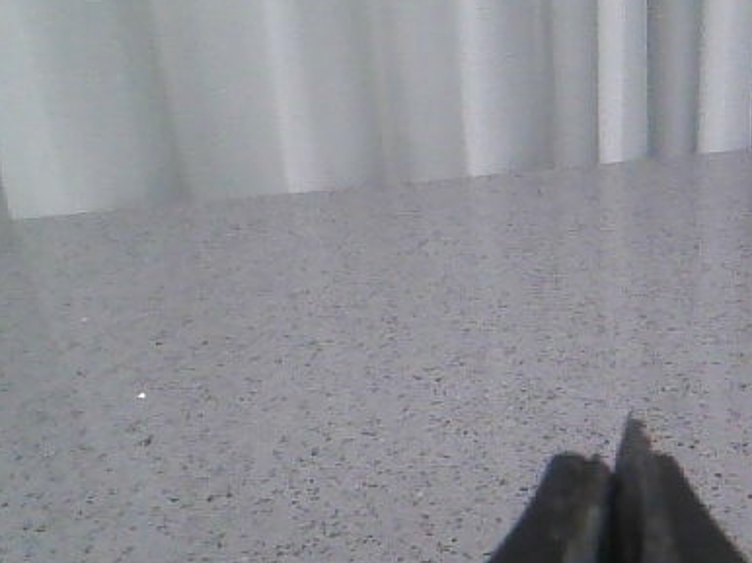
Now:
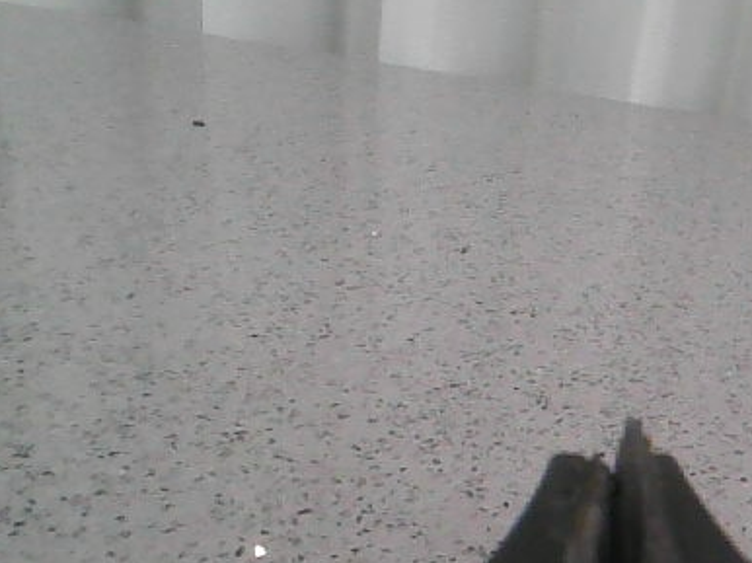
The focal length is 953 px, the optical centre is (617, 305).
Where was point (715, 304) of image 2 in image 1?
[401, 419]
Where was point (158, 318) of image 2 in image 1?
out of view
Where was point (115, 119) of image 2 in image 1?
out of view
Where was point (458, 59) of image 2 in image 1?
[99, 195]
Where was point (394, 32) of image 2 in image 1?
[19, 185]
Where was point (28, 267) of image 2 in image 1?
out of view
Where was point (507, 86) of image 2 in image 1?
[159, 209]
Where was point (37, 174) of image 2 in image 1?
out of view
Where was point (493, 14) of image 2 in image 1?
[122, 142]
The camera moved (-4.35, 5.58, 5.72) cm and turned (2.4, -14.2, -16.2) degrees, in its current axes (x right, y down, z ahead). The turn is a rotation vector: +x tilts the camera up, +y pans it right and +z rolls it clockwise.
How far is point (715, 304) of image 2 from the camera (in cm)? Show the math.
In image 1: (401, 419)
Lens distortion: small
Corrected for the turn = (401, 419) rotated by (-2.4, 14.2, 16.2) degrees = (609, 425)
Shift in y = 425 − 304 = 121 px
Pixels from centre = 425 − 305 = 120 px
Depth = (focal length × move down − pixels from centre × move ahead) ÷ shift = (953 × 5.58 − 120 × 5.72) ÷ 121 = (5317.74 − 686.4) ÷ 121 = 4631.34 ÷ 121 = 38.3 cm
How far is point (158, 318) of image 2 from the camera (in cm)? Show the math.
In image 1: out of view, so can't triangulate
Estimated depth ≈ 31.1 cm
